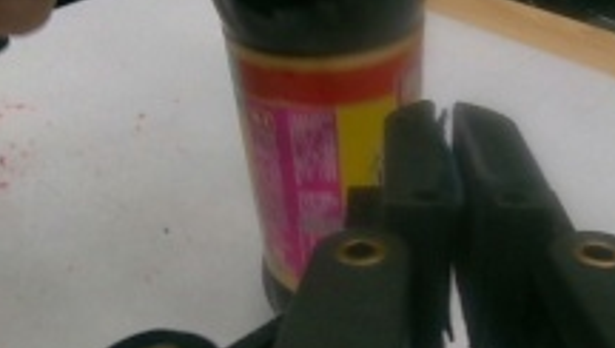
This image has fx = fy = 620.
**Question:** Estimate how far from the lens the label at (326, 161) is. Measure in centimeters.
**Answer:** Roughly 18.2 centimeters from the viewpoint.

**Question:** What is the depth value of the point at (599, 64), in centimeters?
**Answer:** It's about 42.8 centimeters away.

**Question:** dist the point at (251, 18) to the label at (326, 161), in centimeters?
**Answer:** It comes to 4.7 centimeters.

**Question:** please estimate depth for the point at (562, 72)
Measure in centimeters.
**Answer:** Depth: 39.2 centimeters.

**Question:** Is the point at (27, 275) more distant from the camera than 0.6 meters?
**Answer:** no

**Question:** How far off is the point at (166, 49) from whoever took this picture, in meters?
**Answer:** Maybe 0.451 meters.

